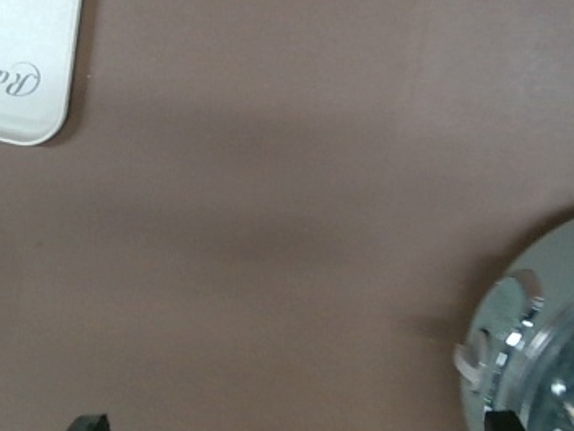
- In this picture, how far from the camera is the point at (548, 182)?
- 44.9 cm
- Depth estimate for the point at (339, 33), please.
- 45.7 cm
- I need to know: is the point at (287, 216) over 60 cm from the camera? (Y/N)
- N
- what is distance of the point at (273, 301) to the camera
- 50.5 cm
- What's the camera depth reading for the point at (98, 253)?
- 52.4 cm
